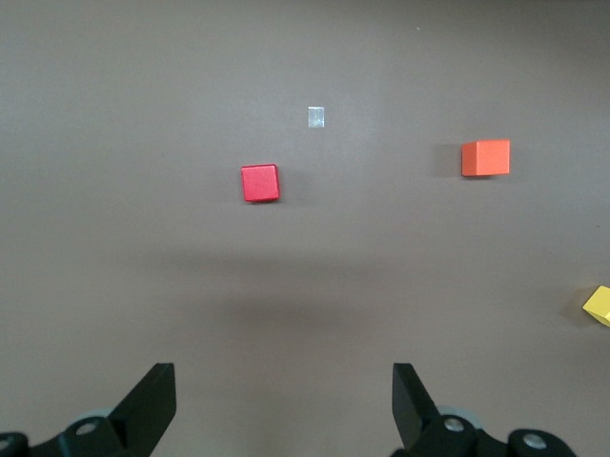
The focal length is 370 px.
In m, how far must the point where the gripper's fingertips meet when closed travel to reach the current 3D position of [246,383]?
0.485

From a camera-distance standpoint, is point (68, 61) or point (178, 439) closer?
point (68, 61)

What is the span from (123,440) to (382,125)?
0.525m

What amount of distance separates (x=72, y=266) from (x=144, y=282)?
0.111 m

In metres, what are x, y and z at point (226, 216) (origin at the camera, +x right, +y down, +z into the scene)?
(-0.125, -0.024, 0.564)

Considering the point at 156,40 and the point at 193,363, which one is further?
the point at 193,363

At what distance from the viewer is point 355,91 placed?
0.547 metres

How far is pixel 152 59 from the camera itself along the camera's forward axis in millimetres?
527

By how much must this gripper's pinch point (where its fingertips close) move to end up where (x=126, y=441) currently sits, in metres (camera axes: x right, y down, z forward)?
(-0.047, 0.003, -0.050)

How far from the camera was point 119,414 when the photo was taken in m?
0.116

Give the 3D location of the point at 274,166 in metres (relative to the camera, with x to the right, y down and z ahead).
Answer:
(-0.046, -0.093, 0.517)

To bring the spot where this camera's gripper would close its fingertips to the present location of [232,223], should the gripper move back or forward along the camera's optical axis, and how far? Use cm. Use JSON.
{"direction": "forward", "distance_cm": 40.2}

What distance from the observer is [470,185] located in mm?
574

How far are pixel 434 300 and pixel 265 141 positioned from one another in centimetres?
36.8

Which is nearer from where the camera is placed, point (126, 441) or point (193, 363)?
point (126, 441)

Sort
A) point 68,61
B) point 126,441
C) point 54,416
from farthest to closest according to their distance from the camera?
point 54,416 → point 68,61 → point 126,441

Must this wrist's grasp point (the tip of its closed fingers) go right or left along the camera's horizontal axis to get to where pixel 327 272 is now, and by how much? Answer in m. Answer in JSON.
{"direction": "right", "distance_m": 0.041}

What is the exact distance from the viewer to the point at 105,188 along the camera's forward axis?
0.550m

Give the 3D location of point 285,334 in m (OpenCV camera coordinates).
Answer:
(-0.036, 0.165, 0.595)

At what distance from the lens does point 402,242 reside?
0.583m

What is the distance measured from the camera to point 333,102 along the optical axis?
54.8 centimetres

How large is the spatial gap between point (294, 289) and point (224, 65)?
352 mm

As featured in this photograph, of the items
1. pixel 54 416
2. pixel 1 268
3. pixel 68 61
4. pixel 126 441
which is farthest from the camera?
pixel 54 416

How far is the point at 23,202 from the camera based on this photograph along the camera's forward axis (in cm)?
54.7

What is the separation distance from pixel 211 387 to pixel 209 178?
0.339m

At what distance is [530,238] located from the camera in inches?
23.28

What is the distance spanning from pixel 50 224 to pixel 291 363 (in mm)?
429
